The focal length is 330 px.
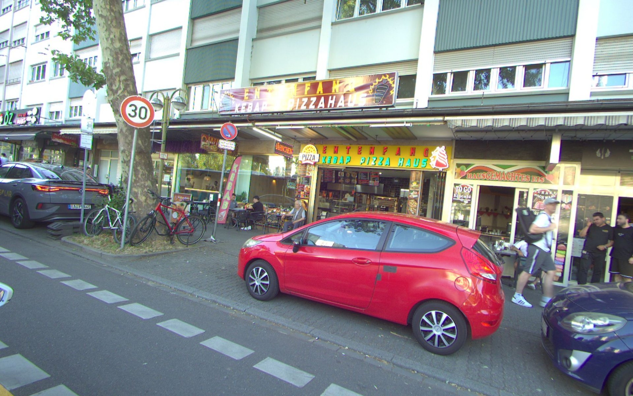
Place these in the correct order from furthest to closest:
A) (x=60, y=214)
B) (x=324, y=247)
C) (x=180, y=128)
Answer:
(x=180, y=128) → (x=60, y=214) → (x=324, y=247)

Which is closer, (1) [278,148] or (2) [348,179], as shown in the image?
(1) [278,148]

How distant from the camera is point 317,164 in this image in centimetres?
1114

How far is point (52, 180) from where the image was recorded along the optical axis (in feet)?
25.9

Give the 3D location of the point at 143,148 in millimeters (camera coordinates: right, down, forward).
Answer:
(-3481, -1130, 6486)

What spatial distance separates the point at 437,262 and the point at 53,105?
27.1 m

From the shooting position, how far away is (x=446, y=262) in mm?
3685

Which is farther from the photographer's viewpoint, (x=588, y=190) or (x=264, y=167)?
(x=264, y=167)

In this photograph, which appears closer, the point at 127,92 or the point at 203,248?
the point at 127,92

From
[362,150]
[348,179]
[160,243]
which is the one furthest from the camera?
[348,179]

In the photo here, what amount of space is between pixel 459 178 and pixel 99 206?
902cm

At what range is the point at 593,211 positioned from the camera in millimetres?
8018

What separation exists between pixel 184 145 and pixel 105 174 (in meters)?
7.25

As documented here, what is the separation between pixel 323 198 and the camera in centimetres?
1513

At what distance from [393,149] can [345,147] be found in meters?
1.62

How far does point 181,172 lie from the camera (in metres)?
14.9

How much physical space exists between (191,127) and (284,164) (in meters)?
3.38

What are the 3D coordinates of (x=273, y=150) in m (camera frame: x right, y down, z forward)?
(-1.65, -2.02, 12.16)

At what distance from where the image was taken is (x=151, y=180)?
7198mm

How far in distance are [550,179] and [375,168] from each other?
453 centimetres

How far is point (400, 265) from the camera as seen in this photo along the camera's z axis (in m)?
3.84

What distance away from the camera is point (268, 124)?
31.5 ft

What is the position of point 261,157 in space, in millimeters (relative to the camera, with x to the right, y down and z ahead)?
(-2369, -1978, 13649)
